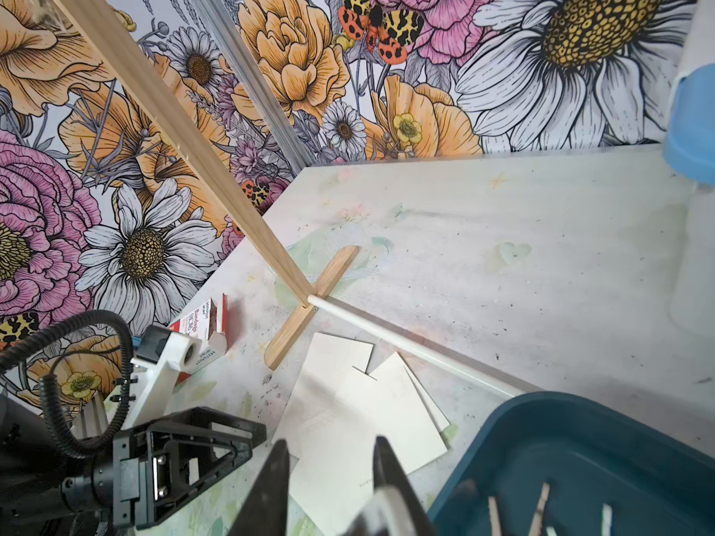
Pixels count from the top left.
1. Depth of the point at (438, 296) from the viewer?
15.4 inches
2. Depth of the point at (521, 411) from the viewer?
9.0 inches
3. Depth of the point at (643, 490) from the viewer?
8.6 inches
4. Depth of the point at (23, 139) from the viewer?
17.6 inches
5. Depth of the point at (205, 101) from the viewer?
25.4 inches
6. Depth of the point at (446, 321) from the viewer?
14.4 inches
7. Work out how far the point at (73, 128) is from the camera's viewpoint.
19.3 inches
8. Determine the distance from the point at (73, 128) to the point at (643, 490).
32.8 inches
